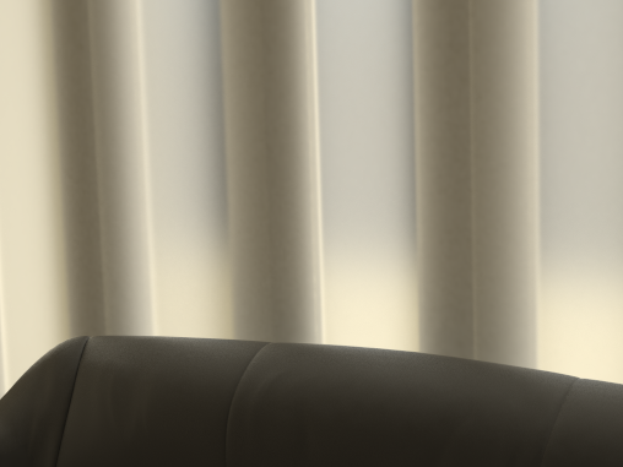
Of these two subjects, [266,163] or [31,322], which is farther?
[31,322]

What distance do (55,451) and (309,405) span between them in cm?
72

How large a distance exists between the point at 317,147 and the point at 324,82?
16 cm

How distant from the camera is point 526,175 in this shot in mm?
2388

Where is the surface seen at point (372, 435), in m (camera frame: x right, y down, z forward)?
(0.12, 0.41, 2.22)

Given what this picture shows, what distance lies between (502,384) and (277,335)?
2.46ft

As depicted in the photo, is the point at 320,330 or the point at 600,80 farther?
the point at 320,330

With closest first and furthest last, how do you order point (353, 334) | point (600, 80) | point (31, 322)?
point (600, 80) < point (353, 334) < point (31, 322)

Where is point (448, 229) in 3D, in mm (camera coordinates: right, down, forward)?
(316, -9, 2501)

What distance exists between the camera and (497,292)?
2467 millimetres

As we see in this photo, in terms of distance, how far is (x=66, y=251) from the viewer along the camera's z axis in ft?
10.2

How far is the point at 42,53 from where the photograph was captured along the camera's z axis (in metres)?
3.03

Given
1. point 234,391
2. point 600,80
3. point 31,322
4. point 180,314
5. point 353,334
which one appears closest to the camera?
point 600,80

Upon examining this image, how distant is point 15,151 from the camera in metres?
3.13

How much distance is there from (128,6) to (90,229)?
0.63 meters

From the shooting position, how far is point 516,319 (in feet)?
8.05

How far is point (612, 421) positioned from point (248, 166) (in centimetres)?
113

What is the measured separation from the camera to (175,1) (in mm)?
2777

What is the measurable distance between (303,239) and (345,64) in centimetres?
45

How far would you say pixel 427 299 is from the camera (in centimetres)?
256

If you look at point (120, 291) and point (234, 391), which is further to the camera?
point (120, 291)

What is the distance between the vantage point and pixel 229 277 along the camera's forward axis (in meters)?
2.83

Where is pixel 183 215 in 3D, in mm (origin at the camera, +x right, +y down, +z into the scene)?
(-336, -49, 2873)
